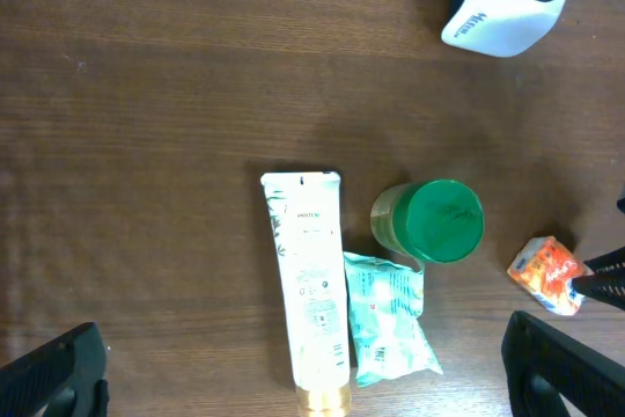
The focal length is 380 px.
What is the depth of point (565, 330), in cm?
39.7
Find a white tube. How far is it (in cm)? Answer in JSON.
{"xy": [302, 192], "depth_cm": 34.0}
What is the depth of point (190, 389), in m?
0.344
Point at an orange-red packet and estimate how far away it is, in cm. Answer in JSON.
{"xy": [544, 268], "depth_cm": 36.5}
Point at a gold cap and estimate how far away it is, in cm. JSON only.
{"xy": [318, 399], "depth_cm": 31.6}
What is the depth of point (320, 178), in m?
0.349
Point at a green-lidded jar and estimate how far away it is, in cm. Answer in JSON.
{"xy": [428, 213], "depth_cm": 28.9}
